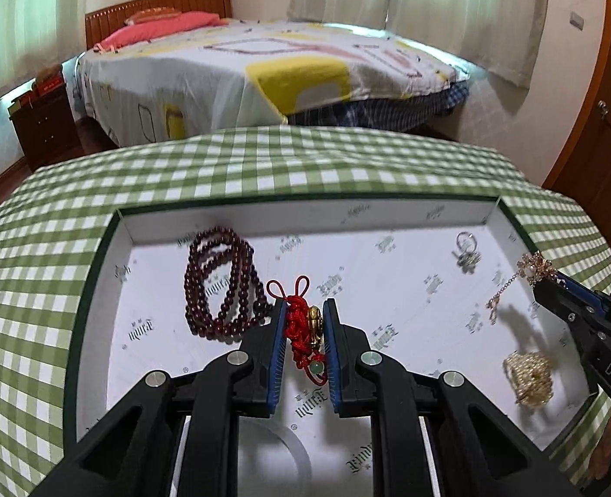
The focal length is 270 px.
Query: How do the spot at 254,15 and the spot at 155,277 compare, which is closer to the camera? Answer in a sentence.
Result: Of the spot at 254,15 and the spot at 155,277, nearest the camera position is the spot at 155,277.
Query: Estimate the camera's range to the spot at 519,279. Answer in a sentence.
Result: From the lens, the spot at 519,279 is about 18.6 centimetres away.
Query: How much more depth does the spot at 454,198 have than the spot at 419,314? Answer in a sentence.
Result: The spot at 454,198 is more remote from the camera than the spot at 419,314 by 3.9 centimetres.
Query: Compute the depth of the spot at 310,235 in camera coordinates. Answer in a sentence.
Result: From the viewpoint of this photo, the spot at 310,235 is 19.8 centimetres away.
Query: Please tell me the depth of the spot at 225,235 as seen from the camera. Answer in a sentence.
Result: The distance between the lens and the spot at 225,235 is 17.8 centimetres.
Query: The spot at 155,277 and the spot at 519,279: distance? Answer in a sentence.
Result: The spot at 155,277 and the spot at 519,279 sit about 29.9 centimetres from each other.
